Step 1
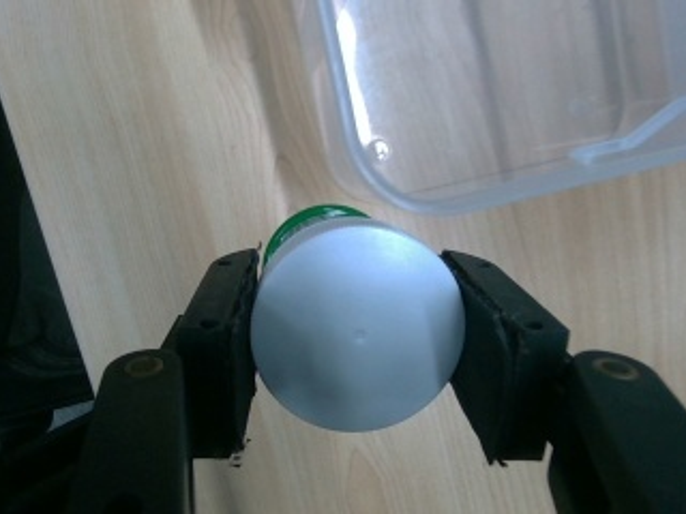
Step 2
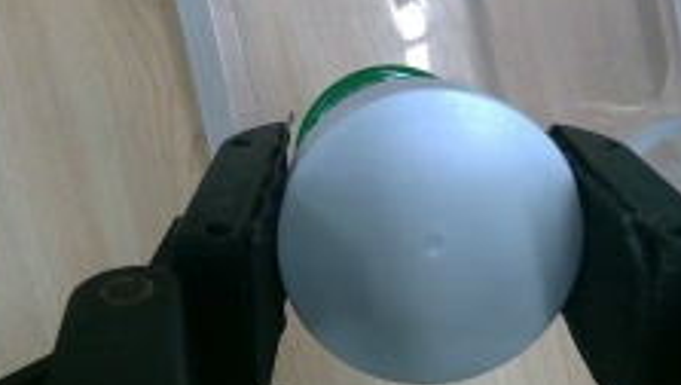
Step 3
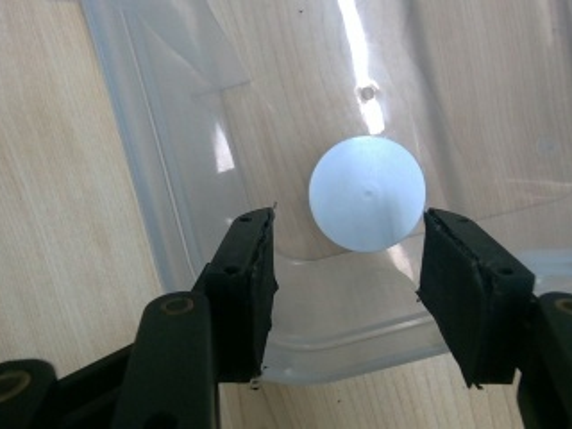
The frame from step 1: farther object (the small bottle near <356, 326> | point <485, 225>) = point <485, 225>
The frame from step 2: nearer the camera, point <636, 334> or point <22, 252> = point <636, 334>
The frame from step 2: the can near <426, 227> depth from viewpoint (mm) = 83
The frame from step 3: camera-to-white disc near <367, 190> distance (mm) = 119
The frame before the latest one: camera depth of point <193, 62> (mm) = 265
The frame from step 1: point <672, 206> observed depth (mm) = 291
